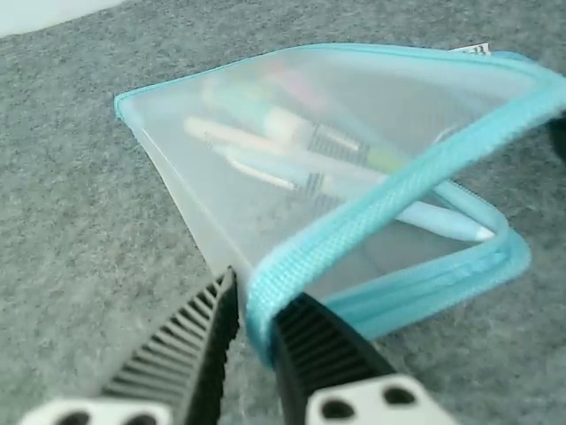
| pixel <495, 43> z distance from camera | 8.8 inches |
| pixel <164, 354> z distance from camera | 3.4 inches |
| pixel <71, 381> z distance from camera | 7.2 inches |
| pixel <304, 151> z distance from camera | 7.5 inches |
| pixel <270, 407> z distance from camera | 6.5 inches |
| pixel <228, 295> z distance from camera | 4.3 inches |
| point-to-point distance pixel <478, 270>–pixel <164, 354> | 5.2 inches |
